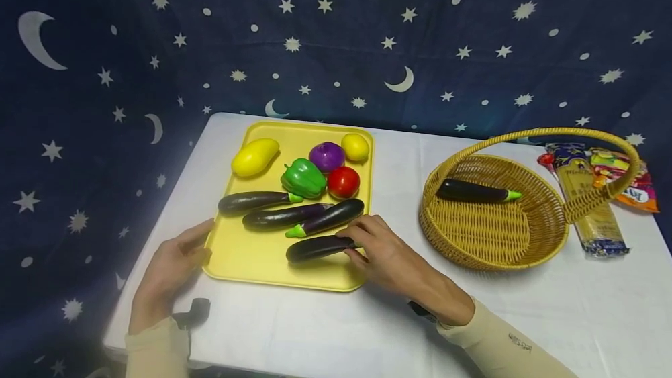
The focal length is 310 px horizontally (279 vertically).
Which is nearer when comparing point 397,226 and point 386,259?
point 386,259

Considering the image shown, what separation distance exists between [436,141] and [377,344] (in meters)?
0.529

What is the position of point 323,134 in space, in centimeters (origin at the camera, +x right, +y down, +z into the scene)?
(-3.1, -14.1, 74.3)

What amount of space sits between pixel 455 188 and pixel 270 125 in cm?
44.3

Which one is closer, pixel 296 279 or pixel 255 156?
pixel 296 279

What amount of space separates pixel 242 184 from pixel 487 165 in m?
0.518

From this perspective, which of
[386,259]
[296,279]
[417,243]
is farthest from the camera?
[417,243]

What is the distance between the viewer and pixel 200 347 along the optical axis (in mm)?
483

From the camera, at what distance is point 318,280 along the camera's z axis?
552 millimetres

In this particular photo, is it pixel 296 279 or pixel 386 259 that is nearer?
pixel 386 259

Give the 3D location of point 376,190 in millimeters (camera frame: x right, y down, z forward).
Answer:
(85, 4, 678)

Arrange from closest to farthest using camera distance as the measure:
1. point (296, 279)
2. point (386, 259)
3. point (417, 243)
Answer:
point (386, 259)
point (296, 279)
point (417, 243)

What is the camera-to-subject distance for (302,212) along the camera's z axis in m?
0.605

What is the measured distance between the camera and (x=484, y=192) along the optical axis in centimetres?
64.7

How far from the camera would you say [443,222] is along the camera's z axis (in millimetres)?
637

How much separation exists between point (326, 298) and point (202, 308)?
0.689 ft

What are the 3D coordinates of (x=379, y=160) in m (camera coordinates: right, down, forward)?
(0.098, -0.072, 0.726)

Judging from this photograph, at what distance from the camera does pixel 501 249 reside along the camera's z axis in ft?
1.998

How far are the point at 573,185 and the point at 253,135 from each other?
0.710 meters

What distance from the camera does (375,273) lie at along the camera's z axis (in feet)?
1.372

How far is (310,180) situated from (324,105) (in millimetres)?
275

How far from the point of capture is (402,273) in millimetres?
400

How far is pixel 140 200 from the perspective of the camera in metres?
0.548
